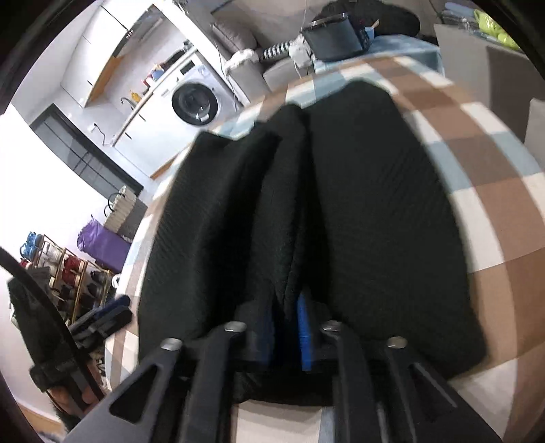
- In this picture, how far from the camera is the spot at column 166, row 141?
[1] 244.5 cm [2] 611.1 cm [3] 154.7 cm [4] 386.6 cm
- 1
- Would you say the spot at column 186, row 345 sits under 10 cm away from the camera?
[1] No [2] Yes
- 2
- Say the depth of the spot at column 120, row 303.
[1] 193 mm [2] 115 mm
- 1
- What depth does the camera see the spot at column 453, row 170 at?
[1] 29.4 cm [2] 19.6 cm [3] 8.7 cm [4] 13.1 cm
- 4
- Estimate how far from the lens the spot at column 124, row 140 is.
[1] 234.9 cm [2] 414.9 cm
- 1
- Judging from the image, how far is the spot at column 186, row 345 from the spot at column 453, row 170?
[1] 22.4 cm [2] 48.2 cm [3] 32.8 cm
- 1
